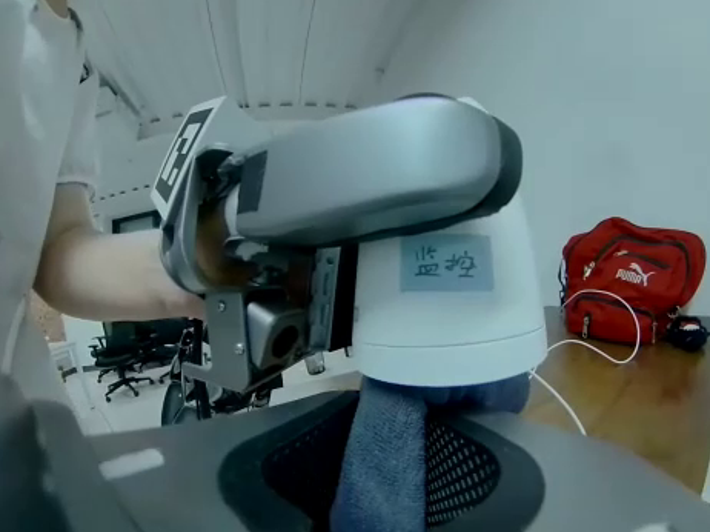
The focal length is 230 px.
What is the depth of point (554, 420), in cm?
25.8
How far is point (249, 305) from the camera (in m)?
0.095
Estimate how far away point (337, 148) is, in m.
0.050
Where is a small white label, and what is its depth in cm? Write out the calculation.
Location: (449, 262)
Opposite edges: (401, 262), (492, 262)
Apparent span = 492 - 401 = 91 px
Physical span ≈ 2.7 cm
Distance = focal length · physical span / apparent span = 230 · 2.7 / 91 = 6.8 cm
